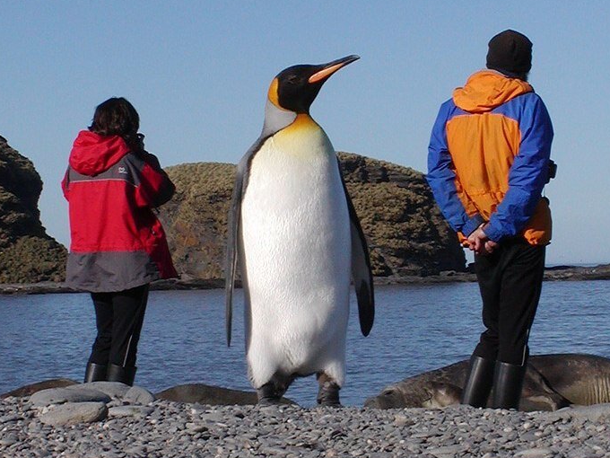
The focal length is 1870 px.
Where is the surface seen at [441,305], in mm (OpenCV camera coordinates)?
(4373, 2452, 59861)

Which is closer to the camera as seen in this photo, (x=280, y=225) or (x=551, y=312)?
(x=280, y=225)

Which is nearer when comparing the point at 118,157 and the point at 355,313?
the point at 118,157

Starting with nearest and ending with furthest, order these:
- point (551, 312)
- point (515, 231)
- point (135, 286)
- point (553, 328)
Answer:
point (515, 231) → point (135, 286) → point (553, 328) → point (551, 312)

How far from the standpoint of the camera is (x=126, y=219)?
956 centimetres

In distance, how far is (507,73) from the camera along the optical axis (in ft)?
27.0

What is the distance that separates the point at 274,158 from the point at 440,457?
310cm

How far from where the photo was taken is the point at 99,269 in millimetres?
9600

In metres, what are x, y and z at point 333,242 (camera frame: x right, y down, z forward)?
(0.14, 0.07, 9.05)

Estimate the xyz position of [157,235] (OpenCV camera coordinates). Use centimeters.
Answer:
(-76, 3, 969)

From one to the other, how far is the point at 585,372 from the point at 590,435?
644 centimetres

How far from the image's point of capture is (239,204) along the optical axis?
9284 millimetres

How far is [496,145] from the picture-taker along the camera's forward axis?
790 cm

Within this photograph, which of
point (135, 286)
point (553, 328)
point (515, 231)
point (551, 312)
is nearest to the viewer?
point (515, 231)

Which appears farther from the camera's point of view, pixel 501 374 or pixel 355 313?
pixel 355 313

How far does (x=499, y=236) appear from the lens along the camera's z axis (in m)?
7.80

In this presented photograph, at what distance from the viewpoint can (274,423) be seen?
7203 millimetres

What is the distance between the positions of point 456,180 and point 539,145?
1.87 feet

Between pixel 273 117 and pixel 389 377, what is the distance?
8395 millimetres

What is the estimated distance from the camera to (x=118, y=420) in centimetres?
744

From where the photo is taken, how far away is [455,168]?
27.0ft

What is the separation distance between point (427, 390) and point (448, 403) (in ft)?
0.54

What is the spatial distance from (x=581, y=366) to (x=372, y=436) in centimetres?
673
